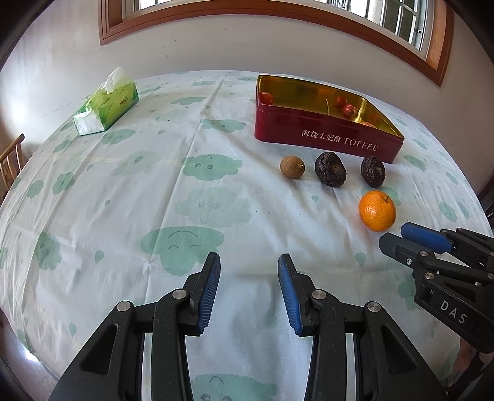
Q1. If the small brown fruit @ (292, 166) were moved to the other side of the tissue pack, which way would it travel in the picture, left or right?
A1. left

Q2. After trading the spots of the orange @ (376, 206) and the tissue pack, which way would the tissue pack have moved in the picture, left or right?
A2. right

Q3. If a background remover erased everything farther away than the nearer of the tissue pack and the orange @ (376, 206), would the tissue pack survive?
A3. no

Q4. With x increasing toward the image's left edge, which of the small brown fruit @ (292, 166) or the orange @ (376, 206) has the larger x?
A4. the small brown fruit

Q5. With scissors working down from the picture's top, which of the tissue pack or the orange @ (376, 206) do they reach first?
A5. the tissue pack

